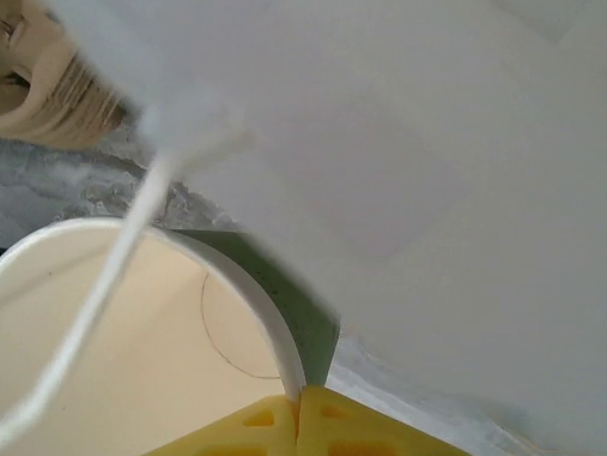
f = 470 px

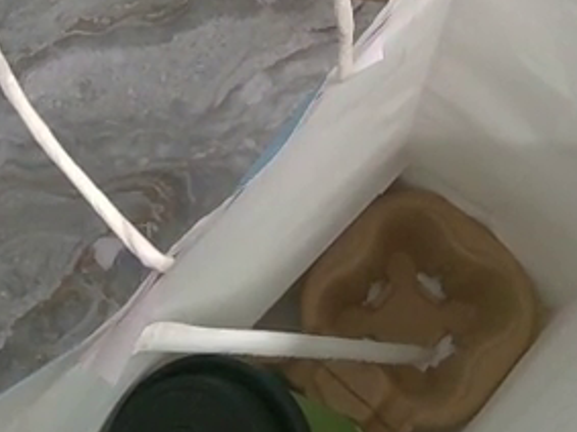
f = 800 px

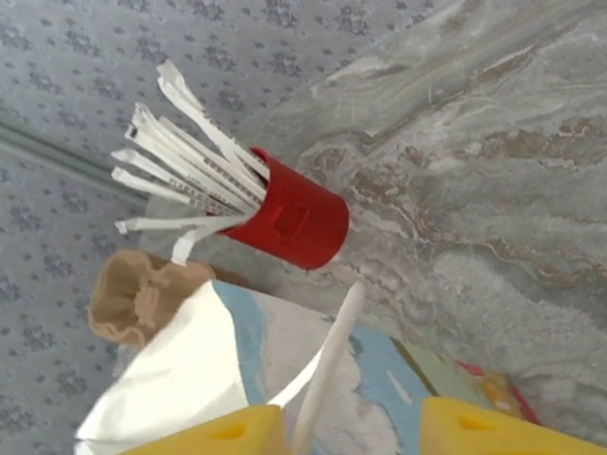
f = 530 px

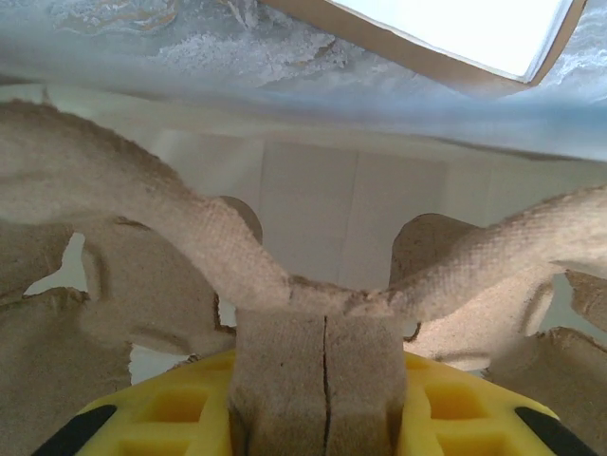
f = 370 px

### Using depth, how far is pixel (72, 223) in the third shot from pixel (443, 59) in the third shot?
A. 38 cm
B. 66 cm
B

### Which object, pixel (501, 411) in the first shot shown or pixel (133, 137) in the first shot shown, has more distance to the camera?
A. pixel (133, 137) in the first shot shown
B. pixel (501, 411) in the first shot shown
A

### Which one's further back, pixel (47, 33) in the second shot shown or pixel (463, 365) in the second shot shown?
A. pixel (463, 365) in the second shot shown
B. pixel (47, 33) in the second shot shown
B

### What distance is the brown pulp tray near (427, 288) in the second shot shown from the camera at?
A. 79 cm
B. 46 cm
B

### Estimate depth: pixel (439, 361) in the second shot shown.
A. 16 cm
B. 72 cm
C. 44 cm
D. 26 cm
C

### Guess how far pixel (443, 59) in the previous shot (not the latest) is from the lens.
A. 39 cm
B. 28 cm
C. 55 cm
C

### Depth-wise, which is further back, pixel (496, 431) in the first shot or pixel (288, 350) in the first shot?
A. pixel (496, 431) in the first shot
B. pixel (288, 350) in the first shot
A

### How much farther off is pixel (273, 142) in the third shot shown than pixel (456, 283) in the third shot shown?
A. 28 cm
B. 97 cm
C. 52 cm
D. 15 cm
A

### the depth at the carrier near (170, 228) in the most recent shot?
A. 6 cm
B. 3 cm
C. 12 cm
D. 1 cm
A

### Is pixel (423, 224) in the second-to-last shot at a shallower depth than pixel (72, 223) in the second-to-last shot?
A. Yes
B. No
A

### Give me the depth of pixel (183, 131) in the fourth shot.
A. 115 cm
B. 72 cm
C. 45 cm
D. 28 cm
D

